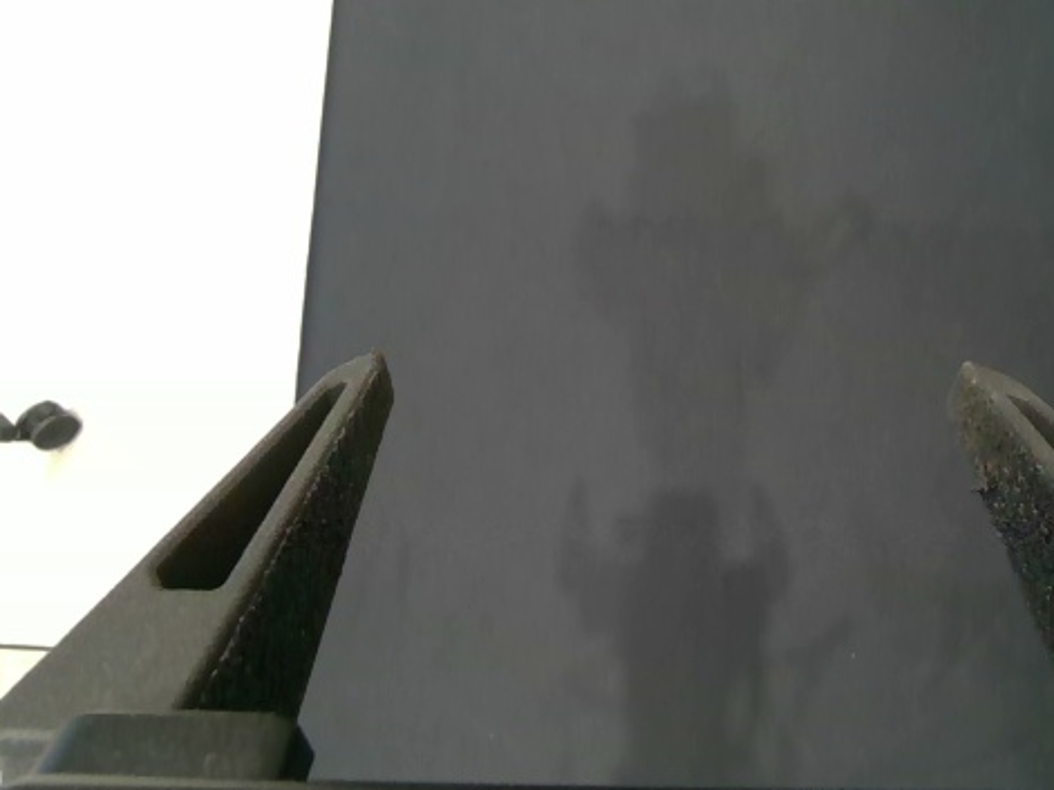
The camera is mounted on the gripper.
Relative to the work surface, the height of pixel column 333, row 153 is 0 inches.
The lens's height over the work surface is 18 inches.
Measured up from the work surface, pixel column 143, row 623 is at 15 inches.
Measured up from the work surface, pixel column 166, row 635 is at 15 inches.
